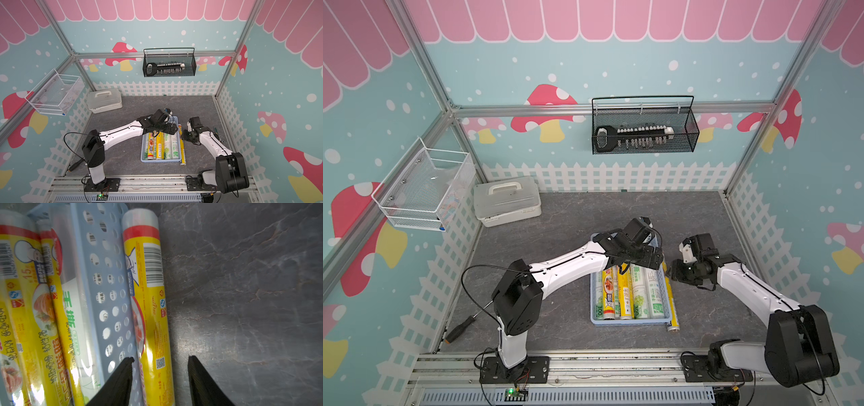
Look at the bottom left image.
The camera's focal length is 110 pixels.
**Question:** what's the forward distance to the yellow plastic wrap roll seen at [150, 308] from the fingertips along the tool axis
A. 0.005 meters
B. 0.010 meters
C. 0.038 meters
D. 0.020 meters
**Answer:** C. 0.038 meters

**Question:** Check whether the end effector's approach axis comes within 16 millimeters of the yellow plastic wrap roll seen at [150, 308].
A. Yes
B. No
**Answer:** B. No

